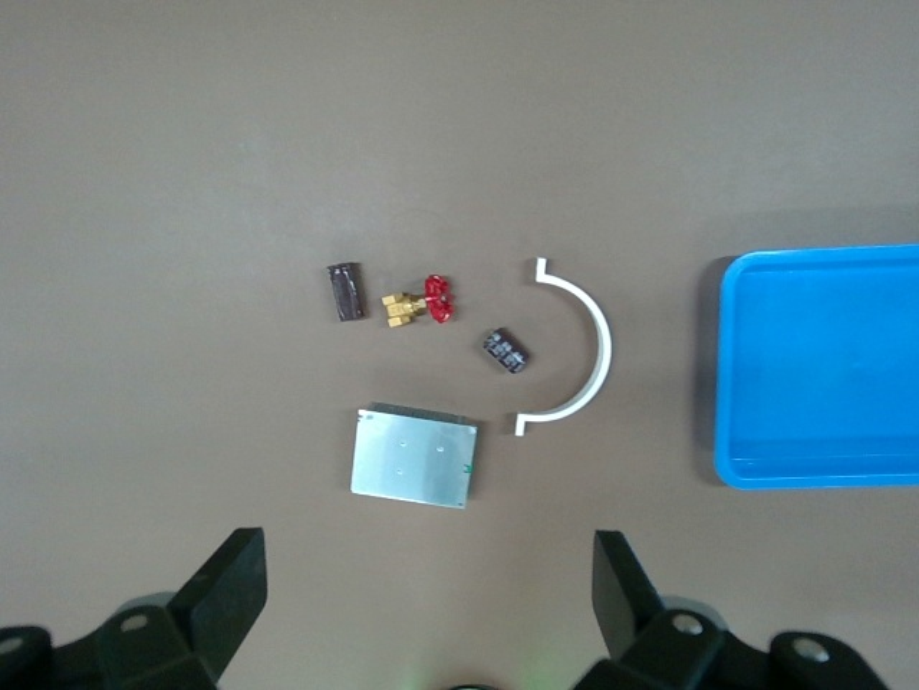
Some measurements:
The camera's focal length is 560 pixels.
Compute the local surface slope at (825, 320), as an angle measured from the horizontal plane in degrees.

about 0°

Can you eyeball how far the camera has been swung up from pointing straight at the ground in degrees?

about 9°

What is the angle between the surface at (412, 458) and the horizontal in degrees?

about 0°

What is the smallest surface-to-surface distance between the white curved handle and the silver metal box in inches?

about 1.7 in

